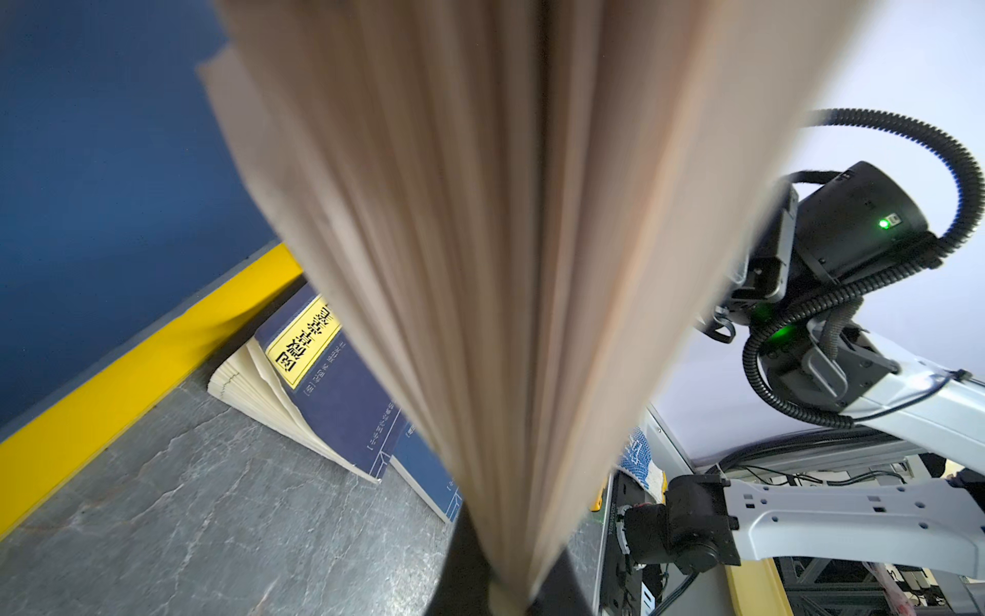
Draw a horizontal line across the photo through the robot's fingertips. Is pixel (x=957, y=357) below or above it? above
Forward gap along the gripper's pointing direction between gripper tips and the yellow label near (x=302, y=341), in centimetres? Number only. 17
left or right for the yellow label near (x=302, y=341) left
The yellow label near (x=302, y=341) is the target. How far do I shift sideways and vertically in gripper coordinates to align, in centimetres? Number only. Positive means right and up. [-15, -6]
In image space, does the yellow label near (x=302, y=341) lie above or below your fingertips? above
